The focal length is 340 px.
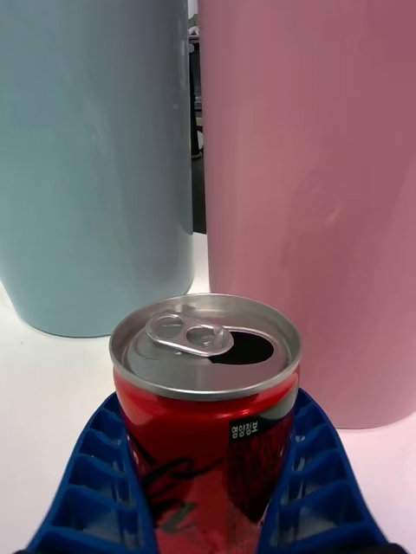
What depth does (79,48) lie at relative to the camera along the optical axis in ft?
0.454

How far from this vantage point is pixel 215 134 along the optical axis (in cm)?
13.3

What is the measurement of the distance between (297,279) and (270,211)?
0.028 m

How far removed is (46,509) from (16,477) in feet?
0.078

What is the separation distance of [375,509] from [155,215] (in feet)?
0.610

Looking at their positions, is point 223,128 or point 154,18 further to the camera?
point 154,18

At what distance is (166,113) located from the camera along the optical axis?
18.3cm

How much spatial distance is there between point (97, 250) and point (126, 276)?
27 millimetres

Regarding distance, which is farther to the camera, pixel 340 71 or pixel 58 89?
pixel 58 89

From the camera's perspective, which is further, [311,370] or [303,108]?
[311,370]

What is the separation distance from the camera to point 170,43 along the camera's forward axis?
0.553ft

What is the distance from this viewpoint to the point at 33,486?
6.29 inches

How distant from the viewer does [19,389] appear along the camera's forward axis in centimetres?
20.3

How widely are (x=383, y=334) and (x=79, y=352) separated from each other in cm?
18.2

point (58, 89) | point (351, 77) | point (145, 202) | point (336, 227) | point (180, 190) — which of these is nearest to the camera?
point (351, 77)

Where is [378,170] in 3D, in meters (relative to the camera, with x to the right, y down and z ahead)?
(0.050, -0.031, 0.097)

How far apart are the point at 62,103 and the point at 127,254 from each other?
0.088m

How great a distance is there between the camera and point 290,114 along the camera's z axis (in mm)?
100

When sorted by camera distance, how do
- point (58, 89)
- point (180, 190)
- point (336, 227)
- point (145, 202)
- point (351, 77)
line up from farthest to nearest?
point (180, 190) > point (145, 202) > point (58, 89) > point (336, 227) > point (351, 77)

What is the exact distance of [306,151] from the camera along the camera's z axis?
0.103 m

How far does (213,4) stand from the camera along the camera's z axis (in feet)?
0.351

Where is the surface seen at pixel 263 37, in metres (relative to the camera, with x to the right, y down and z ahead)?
(0.017, -0.068, 0.095)

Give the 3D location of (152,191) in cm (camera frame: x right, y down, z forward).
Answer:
(-3.0, -5.1, 19.7)
